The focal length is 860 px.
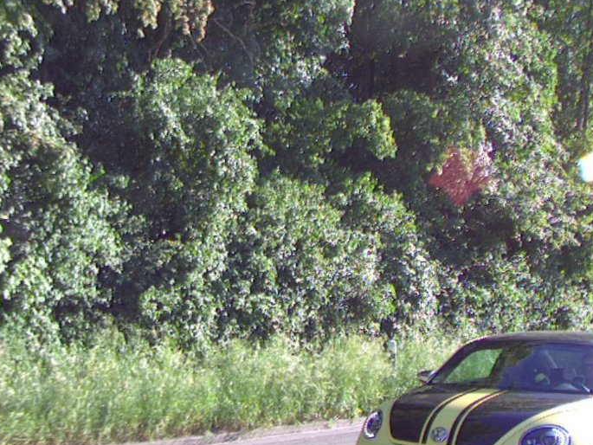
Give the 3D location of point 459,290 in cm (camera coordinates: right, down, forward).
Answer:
(395, 170, 2315)

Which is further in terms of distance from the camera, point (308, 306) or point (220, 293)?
point (308, 306)

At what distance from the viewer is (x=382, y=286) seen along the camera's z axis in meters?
20.1

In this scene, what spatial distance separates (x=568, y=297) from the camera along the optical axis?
28674 millimetres

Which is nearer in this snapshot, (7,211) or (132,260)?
(7,211)

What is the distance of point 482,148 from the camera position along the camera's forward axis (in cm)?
2512

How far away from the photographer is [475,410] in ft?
23.3

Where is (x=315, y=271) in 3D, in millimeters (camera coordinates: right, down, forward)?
(352, 981, 18483)

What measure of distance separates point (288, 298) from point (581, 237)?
14.8 metres

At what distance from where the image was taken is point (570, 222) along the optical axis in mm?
27161

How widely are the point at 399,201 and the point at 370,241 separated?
487 centimetres

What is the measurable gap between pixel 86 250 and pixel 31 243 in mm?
1389

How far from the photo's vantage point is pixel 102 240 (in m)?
14.2

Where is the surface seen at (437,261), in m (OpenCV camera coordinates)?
(3.22, 0.93, 21.80)

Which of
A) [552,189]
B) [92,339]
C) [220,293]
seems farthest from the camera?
[552,189]

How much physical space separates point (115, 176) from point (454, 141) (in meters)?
11.6

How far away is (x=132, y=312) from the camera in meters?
15.0

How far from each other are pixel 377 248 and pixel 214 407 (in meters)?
9.98

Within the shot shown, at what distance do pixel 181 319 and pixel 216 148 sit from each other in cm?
323

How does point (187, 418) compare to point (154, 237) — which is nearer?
point (187, 418)

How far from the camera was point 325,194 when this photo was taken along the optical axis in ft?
74.6

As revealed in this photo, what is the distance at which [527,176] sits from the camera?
2557cm

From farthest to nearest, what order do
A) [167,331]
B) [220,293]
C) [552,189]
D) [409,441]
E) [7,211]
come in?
1. [552,189]
2. [220,293]
3. [167,331]
4. [7,211]
5. [409,441]
